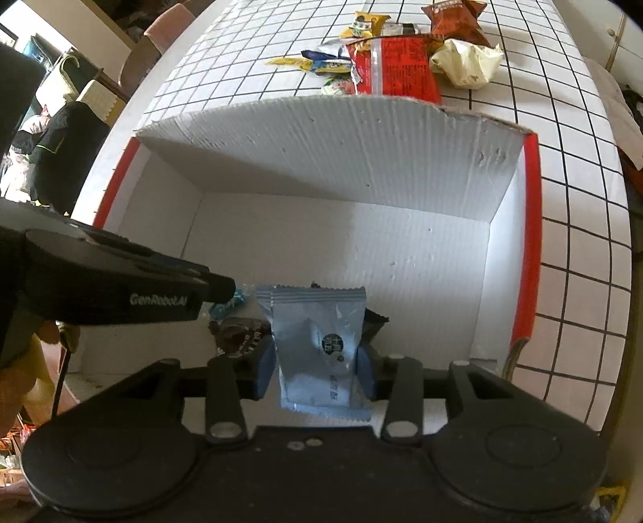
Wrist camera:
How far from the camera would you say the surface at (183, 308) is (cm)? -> Depth: 11.7 centimeters.
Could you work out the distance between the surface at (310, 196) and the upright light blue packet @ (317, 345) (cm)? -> Straight line: 14.8 centimeters.
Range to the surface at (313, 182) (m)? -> That's 0.219 meters.
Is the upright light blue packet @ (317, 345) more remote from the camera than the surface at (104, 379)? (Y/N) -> N
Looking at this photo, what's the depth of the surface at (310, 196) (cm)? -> About 24.2 centimeters from the camera.
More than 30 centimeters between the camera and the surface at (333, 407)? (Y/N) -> N
